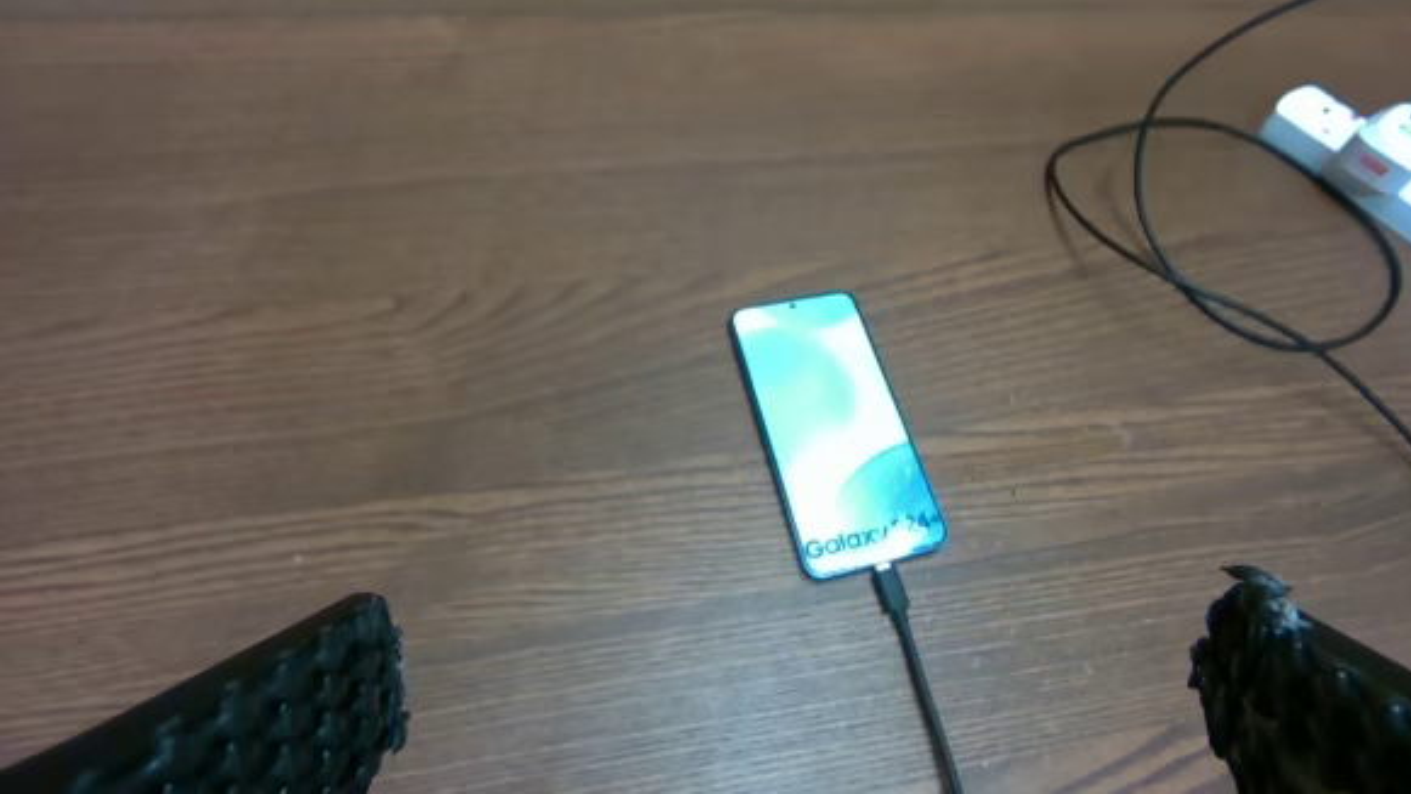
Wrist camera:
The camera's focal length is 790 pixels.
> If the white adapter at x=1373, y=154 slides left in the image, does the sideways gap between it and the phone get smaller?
Yes
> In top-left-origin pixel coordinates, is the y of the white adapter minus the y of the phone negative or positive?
Negative
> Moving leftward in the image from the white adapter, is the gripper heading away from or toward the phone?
Toward
